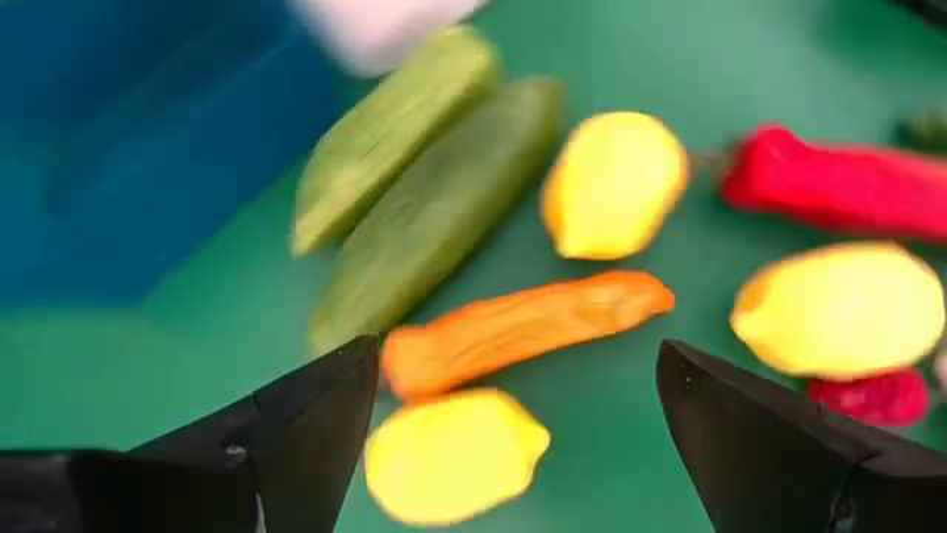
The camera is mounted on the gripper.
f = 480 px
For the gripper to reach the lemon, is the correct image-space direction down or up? down
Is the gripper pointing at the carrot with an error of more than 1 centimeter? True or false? true
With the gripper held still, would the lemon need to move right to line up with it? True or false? true
